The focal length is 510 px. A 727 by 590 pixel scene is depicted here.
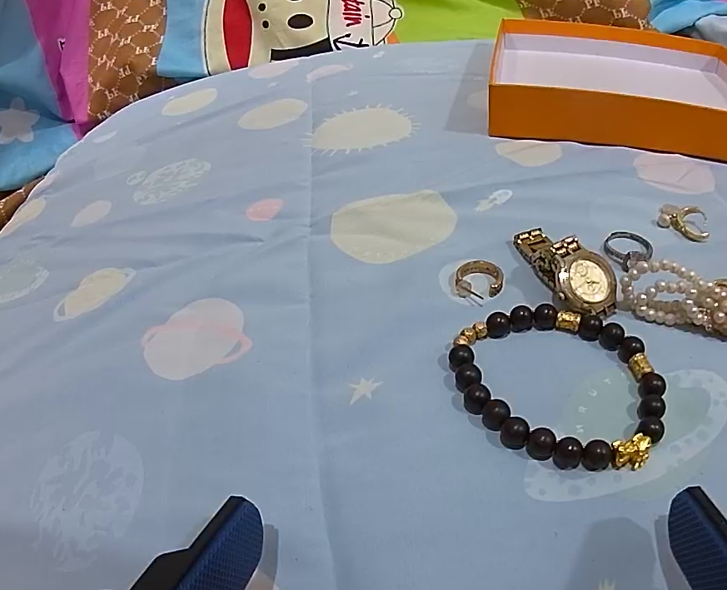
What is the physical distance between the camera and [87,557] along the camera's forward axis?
0.415 ft

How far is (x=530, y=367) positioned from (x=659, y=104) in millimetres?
181

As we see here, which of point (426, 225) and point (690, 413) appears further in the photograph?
point (426, 225)

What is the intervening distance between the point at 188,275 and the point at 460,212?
12.2cm

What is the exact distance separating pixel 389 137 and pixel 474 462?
20.6cm

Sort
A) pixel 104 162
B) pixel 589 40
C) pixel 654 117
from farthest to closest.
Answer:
pixel 589 40 > pixel 104 162 > pixel 654 117

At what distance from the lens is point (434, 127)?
289 mm

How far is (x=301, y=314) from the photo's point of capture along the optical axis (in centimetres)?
18.7

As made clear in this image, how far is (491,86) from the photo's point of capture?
0.829 ft

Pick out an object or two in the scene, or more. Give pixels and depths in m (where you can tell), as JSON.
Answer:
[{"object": "blue bedsheet", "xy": [212, 390], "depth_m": 0.167}, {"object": "pearl bracelet", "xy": [708, 305]}, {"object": "black bead bracelet", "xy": [555, 386]}, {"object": "gold watch", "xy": [575, 278], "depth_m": 0.163}]

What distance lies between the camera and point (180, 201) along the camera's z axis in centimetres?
27.1

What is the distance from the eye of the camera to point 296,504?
0.131 meters

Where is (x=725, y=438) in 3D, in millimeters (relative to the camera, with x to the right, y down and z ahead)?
(104, 41, 118)

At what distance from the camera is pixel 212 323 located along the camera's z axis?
0.192m

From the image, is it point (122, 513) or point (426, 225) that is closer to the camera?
point (122, 513)

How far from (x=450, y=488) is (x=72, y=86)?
24.94 inches

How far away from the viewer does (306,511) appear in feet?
0.425

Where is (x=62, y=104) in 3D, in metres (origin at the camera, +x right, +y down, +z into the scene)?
(-0.387, -0.242, 0.533)
